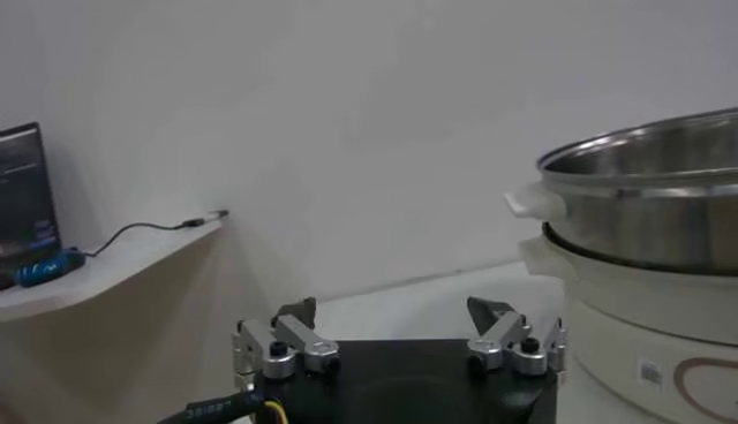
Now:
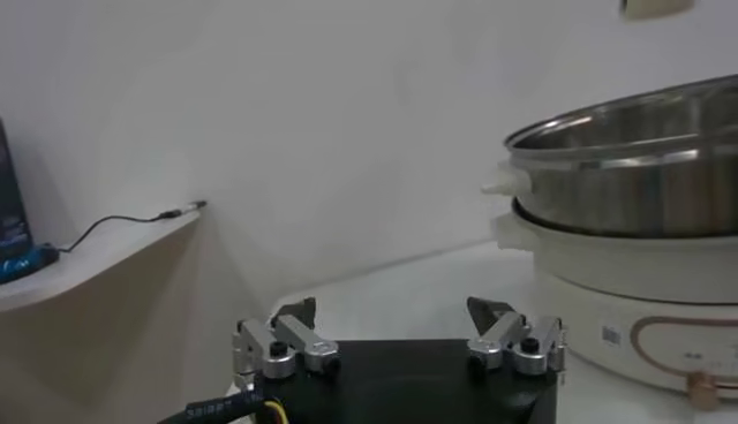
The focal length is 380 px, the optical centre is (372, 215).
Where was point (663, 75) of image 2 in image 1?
[703, 96]
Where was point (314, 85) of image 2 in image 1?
[340, 100]
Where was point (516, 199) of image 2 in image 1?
[547, 224]
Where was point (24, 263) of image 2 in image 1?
[52, 267]
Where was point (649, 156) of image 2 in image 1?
[697, 187]
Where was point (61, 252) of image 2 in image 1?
[87, 257]
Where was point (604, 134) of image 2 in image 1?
[643, 157]
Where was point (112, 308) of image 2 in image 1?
[132, 313]
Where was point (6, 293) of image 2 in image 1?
[33, 297]
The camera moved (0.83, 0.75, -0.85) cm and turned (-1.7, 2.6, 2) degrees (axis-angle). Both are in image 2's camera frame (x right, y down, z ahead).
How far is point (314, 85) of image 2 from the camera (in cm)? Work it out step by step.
In image 1: (340, 100)
Lens distortion: small
With the camera's turn undone = (340, 100) rotated by (1.7, -2.6, -2) degrees = (318, 88)
Parallax in x = 318 - 314 = 4 px, too small to triangulate
Depth ≈ 65.7 cm
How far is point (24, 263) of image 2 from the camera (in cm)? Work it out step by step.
In image 1: (52, 267)
Lens distortion: small
With the camera's turn undone = (52, 267) rotated by (1.7, -2.6, -2) degrees = (25, 269)
Parallax in y = 269 - 263 = 6 px, too small to triangulate
Depth ≈ 49.0 cm
